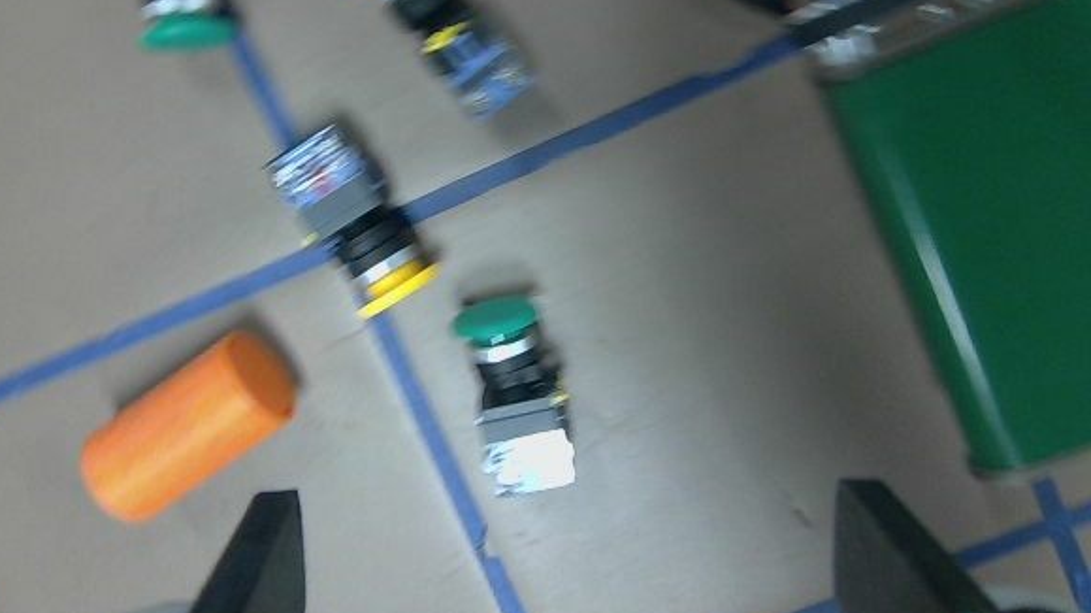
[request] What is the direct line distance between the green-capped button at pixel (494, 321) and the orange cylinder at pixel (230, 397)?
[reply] Around 11.1 cm.
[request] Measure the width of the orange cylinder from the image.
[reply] Around 4.3 cm.
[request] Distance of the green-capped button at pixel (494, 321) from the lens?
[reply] Around 35.9 cm.
